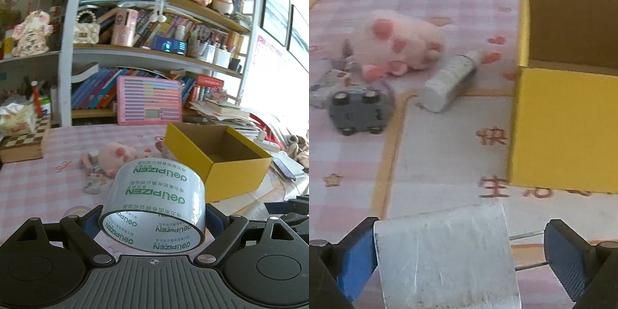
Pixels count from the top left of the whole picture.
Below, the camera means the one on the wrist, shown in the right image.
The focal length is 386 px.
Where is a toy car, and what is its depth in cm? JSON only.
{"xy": [359, 111], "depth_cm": 36.3}
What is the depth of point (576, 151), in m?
0.289
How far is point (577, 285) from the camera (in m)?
0.097
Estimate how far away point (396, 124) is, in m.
0.390
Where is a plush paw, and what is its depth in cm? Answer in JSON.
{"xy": [398, 43], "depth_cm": 41.5}
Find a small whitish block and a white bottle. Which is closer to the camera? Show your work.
Small whitish block: pixel (447, 265), depth ≈ 12.0 cm
White bottle: pixel (450, 82), depth ≈ 39.5 cm
Comparison: 12.0 < 39.5
Closer: small whitish block
